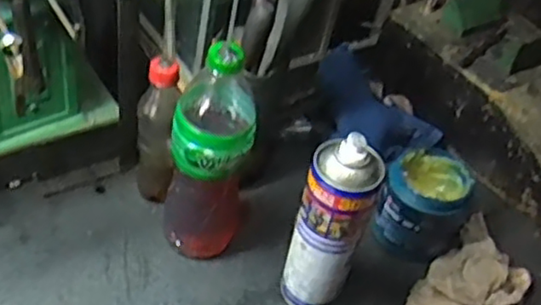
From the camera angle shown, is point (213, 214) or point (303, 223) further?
point (213, 214)

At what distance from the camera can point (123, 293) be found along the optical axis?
690 mm

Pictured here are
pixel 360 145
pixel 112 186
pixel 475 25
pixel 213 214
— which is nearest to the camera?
pixel 360 145

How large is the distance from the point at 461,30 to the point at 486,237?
29.3 centimetres

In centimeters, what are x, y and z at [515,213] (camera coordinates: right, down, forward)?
(30.4, 7.7, 86.2)

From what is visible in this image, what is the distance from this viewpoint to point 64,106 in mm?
889

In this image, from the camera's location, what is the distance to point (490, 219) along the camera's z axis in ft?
2.844

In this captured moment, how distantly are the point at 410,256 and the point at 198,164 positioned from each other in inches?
11.97

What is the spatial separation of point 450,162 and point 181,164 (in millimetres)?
327

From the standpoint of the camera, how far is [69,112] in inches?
35.53

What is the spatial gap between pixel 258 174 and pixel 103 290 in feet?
0.802

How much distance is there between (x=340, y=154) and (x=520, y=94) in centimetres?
37.3

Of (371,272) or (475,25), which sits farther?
(475,25)

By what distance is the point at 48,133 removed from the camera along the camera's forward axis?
2.948 ft

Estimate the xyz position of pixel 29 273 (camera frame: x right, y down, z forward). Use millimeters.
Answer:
(-259, 130, 687)

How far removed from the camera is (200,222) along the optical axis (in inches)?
27.87

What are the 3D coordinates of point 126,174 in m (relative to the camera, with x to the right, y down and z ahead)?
(-0.178, 0.027, 0.801)

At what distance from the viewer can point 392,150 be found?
2.839 ft

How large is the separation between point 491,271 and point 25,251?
507 millimetres

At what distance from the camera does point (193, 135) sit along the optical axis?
59.8cm

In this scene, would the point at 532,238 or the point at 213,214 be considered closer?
the point at 213,214

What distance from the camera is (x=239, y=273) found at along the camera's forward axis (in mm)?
734

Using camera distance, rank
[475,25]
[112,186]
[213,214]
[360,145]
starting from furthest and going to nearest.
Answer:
1. [475,25]
2. [112,186]
3. [213,214]
4. [360,145]
